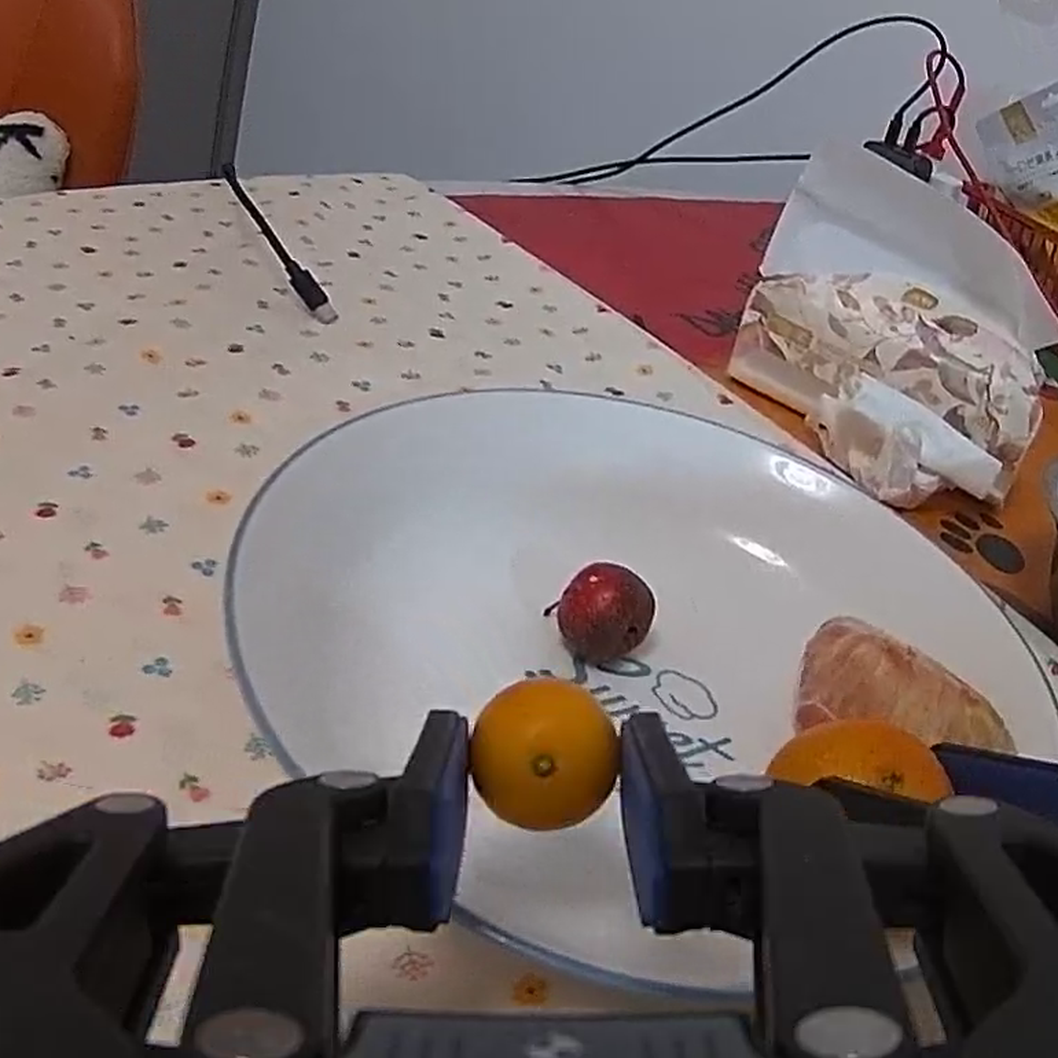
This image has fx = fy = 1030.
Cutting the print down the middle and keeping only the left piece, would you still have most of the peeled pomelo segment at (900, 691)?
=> no
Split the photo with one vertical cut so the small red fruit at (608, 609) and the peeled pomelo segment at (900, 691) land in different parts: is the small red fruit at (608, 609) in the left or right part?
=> left
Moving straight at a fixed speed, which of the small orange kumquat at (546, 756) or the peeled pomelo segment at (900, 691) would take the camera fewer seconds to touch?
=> the small orange kumquat
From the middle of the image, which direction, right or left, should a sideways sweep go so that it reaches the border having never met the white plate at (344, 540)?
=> right
